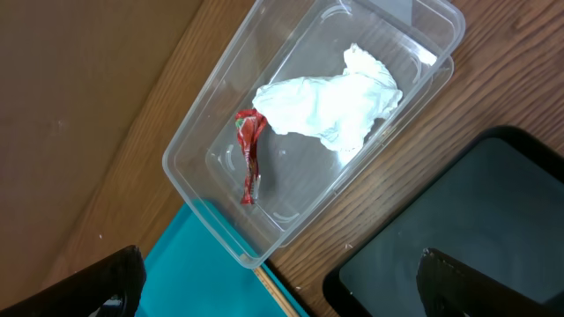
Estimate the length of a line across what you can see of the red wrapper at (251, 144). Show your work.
True size ≈ 13.1 cm
Endpoints: (251, 109), (251, 203)
Size in the image = 203 − 109 = 94 px
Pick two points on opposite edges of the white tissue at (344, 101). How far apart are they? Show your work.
True size ≈ 15.7 cm
Endpoints: (277, 133), (393, 79)
Size in the image = √((393 − 277)² + (133 − 79)²) = 128 px
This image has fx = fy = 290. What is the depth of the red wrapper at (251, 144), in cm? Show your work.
Depth = focal length × true size ÷ size in the image = 290 × 13.1 ÷ 94 = 40.4 cm
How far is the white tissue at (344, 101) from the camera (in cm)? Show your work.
Depth = focal length × true size ÷ size in the image = 290 × 15.7 ÷ 128 = 35.6 cm
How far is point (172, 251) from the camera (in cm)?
50.8
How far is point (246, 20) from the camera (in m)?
0.299
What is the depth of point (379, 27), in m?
0.341
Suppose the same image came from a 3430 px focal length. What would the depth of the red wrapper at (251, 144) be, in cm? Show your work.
Depth = focal length × true size ÷ size in the image = 3430 × 13.1 ÷ 94 = 478.0 cm
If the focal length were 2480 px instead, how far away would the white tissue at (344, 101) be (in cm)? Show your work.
Depth = focal length × true size ÷ size in the image = 2480 × 15.7 ÷ 128 = 304.2 cm
